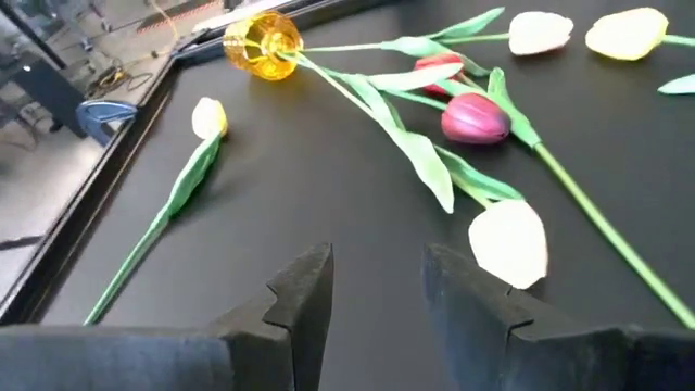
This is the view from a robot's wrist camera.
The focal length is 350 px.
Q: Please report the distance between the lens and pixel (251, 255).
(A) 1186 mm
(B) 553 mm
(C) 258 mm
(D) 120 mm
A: C
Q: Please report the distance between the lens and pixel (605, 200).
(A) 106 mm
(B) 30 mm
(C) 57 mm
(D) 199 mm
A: D
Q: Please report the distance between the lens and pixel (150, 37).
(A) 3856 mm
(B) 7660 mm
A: A
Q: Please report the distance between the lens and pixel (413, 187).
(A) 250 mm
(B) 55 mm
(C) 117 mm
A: A
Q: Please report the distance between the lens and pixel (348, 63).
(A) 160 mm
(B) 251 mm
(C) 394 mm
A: C
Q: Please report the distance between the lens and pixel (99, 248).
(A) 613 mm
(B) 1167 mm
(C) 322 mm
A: C
